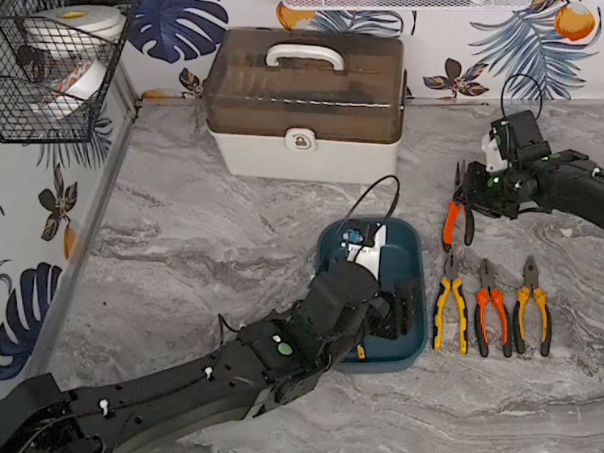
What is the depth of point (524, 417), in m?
0.855
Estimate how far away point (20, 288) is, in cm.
92.2
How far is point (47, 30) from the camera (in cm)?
80.1
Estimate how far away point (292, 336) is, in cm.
65.6
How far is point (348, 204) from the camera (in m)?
1.088
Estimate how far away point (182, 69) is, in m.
1.209
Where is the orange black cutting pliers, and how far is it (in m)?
(531, 287), 0.960 m
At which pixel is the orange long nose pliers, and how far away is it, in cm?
(483, 295), 95.7 cm
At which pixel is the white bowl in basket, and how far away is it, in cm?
(60, 46), 81.9 cm
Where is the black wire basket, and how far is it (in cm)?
(39, 48), 82.6 cm
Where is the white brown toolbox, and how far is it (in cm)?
(317, 105), 92.4 cm
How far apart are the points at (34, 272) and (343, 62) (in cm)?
59.4
